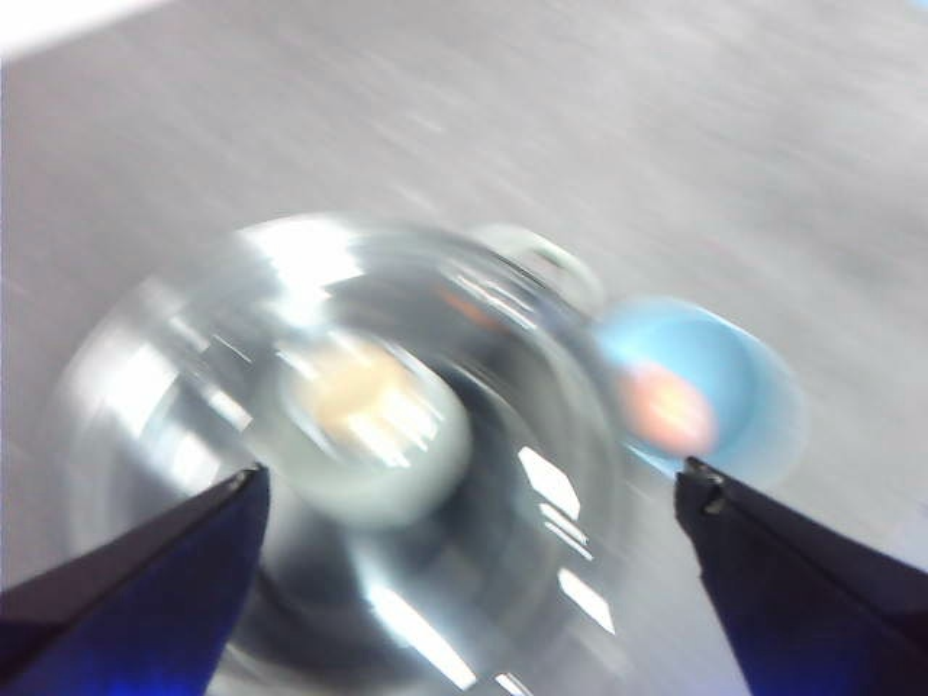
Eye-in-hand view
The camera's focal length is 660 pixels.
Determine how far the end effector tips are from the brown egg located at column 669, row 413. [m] 0.311 metres
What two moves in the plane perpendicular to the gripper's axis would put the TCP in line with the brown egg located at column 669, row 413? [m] right 0.123 metres / down 0.113 metres
